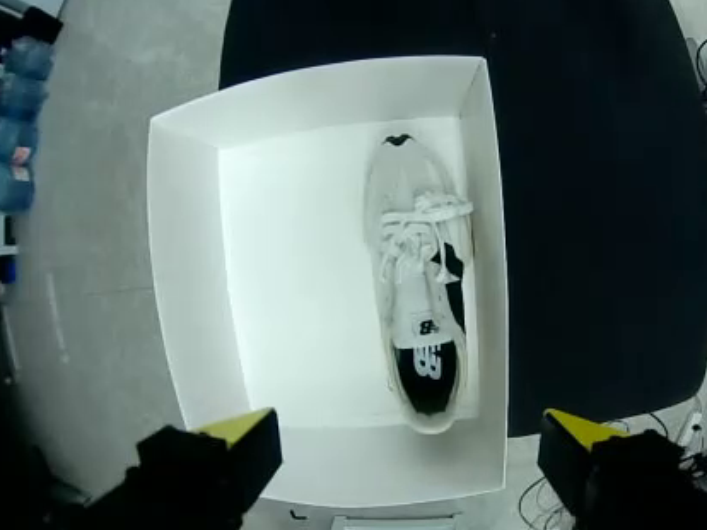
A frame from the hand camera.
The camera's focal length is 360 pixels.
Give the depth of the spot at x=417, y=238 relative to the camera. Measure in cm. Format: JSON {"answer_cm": 32}
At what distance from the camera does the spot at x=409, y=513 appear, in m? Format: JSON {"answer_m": 1.22}
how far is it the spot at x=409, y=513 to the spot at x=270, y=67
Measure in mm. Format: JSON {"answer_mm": 1552}
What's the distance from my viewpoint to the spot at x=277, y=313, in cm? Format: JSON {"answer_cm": 42}
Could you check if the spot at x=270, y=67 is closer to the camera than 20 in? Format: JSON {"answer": true}
